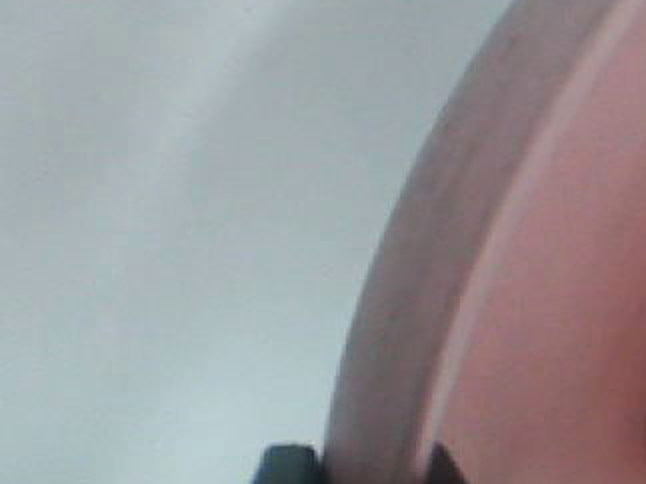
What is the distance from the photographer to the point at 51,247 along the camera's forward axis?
0.921 ft

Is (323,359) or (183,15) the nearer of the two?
(183,15)

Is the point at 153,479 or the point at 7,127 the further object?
the point at 153,479

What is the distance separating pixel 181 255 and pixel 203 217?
0.044 feet

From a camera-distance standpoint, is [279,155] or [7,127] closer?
[7,127]

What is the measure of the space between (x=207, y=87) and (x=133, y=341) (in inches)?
3.09

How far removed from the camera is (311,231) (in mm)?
327

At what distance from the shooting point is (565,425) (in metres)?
0.15

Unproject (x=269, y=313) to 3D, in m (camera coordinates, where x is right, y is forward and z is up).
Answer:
(-0.017, 0.324, -0.023)

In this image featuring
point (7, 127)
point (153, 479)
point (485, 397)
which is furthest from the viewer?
point (153, 479)

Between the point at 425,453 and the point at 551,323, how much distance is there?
0.174 ft

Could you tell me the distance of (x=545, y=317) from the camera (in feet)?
0.46

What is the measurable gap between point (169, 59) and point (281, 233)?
6.6 cm

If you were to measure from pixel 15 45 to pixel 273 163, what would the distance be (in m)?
0.09

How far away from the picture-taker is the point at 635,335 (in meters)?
0.15

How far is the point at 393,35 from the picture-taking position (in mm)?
328

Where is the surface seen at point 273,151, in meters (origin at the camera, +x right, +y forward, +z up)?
(-0.016, 0.313, 0.028)

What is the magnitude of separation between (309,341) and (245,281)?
34mm

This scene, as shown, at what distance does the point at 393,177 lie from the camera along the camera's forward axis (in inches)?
13.39

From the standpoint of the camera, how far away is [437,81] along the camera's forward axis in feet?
1.12

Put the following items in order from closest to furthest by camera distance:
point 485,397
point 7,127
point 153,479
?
point 485,397, point 7,127, point 153,479

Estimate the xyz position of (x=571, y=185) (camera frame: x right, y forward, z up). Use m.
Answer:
(0.034, 0.136, 0.008)

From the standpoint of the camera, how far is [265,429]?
1.091 feet
